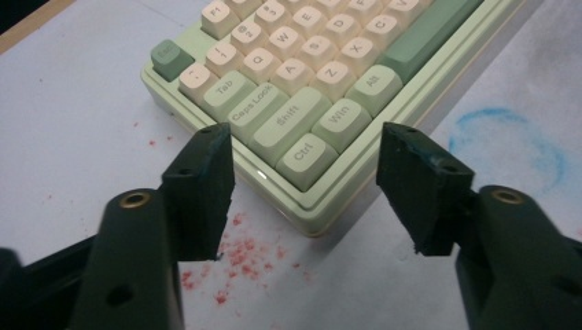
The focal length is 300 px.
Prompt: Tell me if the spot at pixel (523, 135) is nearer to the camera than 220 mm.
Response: Yes.

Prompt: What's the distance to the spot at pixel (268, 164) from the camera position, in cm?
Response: 13.4 cm.

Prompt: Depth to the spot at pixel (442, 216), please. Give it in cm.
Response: 7.6 cm.

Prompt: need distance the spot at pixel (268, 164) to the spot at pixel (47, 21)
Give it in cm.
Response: 35.5 cm.

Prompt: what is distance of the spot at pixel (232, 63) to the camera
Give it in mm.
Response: 157 mm.

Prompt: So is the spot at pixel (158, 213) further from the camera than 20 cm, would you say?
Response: No.

